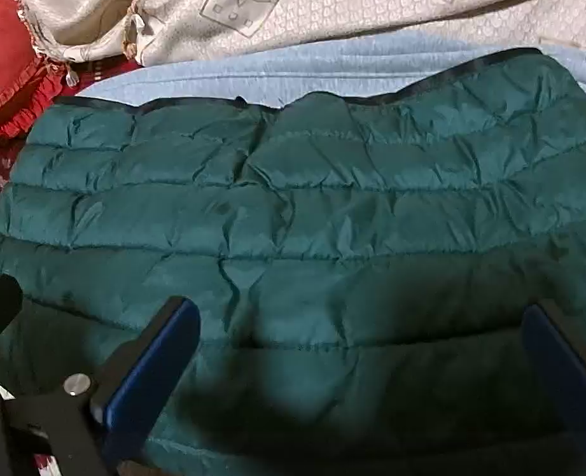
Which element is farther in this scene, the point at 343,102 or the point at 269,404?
the point at 343,102

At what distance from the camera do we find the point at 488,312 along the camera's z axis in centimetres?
13.5

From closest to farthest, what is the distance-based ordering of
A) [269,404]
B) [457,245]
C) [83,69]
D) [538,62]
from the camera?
1. [269,404]
2. [457,245]
3. [538,62]
4. [83,69]

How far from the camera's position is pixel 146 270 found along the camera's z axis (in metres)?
0.17

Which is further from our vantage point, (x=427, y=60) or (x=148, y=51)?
(x=148, y=51)

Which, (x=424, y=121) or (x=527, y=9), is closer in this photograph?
(x=424, y=121)

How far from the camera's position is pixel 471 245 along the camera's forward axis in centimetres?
16.2

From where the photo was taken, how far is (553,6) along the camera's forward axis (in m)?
0.32

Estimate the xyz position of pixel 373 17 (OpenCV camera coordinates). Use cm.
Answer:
(8.4, -24.8, 38.4)

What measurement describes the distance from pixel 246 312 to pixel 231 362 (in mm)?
22

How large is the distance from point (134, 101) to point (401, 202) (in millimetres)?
423

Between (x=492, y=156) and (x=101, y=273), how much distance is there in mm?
217

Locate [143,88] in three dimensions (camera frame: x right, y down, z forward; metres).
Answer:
(-0.206, -0.190, 0.466)

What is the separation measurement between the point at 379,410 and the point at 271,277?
7.0 centimetres

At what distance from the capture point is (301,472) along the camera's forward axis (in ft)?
0.41

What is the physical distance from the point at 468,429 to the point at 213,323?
0.344 feet

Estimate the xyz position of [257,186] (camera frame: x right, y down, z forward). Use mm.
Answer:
(-18, -26, 197)

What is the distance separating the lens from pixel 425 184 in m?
0.19

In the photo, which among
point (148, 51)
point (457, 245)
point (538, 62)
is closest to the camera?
point (457, 245)

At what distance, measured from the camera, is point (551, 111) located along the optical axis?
0.19m

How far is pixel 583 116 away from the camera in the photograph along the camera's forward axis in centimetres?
17.5

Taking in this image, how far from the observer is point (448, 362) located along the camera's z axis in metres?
0.13

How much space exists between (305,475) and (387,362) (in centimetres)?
5.4
